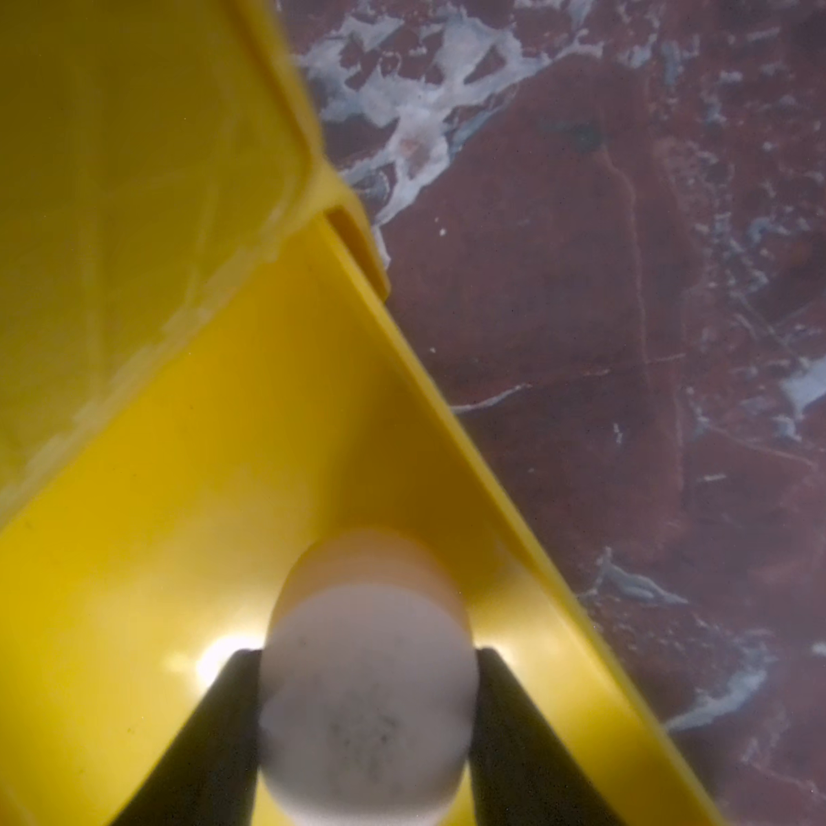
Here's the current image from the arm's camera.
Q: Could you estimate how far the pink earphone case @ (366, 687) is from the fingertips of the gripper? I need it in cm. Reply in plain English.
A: About 1.5 cm from the pink earphone case.
